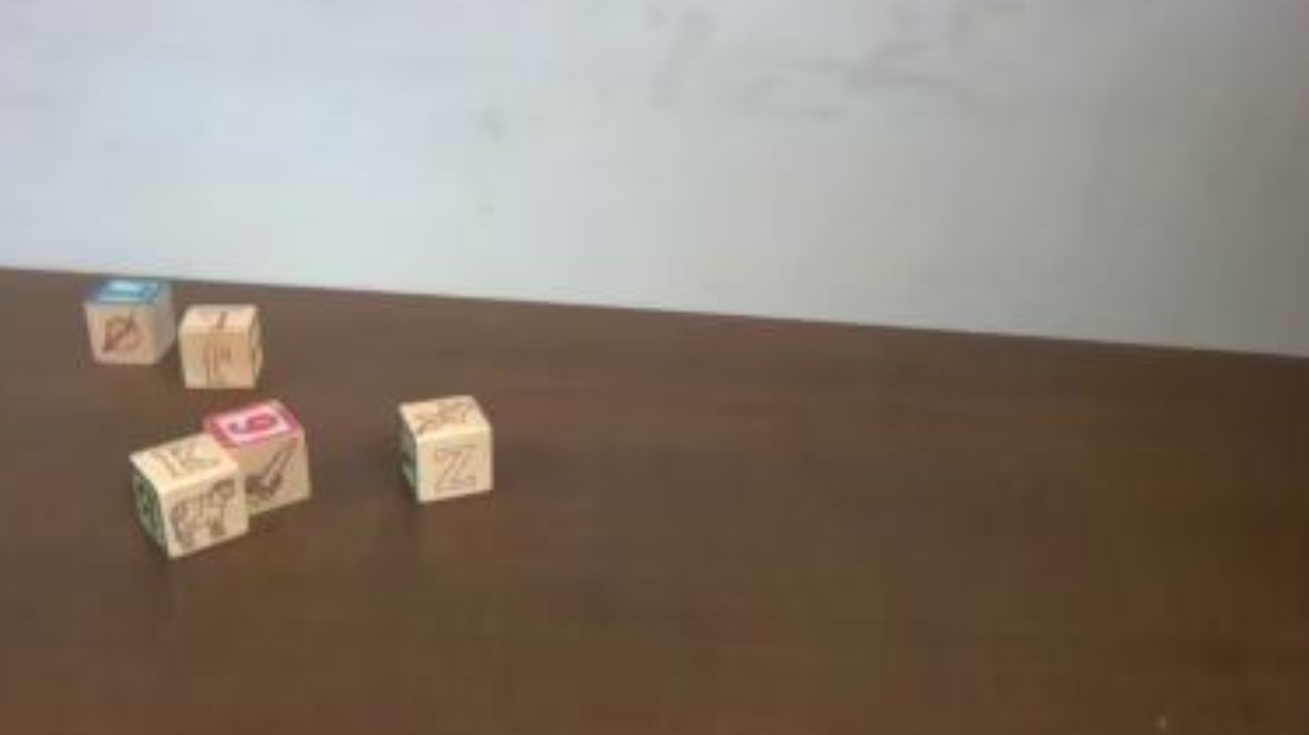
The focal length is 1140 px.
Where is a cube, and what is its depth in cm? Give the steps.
Position in the image: (187, 470)
Edge pixels: (171, 442), (205, 545)
Size in the image = √((205 − 171)² + (545 − 442)²) = 108 px
Real size ≈ 4.0 cm
Depth = focal length × real size / size in the image = 1140 × 4.0 / 108 = 42.2 cm
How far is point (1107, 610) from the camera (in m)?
0.422
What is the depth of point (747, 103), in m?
0.611
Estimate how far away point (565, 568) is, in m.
0.424
